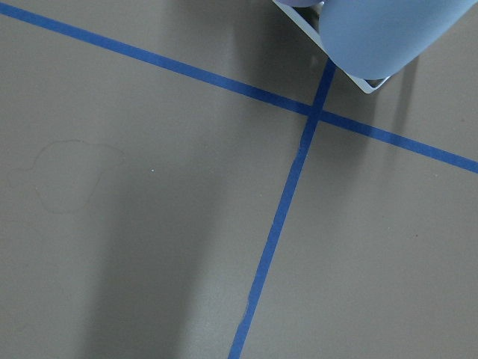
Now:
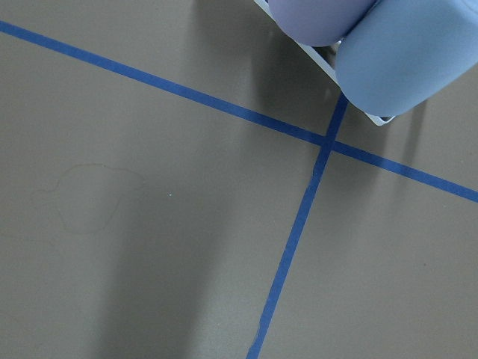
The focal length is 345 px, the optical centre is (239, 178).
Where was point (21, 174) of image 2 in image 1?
out of view
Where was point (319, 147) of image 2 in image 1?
[306, 117]
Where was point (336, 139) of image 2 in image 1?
[323, 108]
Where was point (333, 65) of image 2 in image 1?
[317, 28]
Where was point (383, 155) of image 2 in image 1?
[372, 124]
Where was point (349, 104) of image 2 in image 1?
[336, 70]
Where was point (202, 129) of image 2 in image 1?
[183, 101]
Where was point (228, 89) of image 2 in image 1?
[210, 58]
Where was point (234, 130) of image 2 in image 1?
[217, 101]
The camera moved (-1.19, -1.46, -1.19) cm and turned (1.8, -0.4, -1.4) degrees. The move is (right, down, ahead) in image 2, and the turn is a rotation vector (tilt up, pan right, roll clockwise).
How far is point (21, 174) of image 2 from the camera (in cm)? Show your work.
Match in image 1: out of view, so can't triangulate
Estimated depth: about 32.8 cm
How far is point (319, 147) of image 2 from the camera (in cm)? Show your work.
Match in image 1: (306, 117)
Lens distortion: small
Corrected for the turn = (306, 117) rotated by (-1.8, 0.4, 1.4) degrees = (309, 130)
Disparity in y = 130 - 147 = -17 px
Pixels from centre = 130 - 178 = -48 px
Depth = (focal length * move down - pixels from centre * move ahead) / disparity = (345 * (-1.46) - (-48) * (-1.19)) / (-17) = (-503.7 - 57.12) / (-17) = -560.82 / (-17) = 33.0 cm
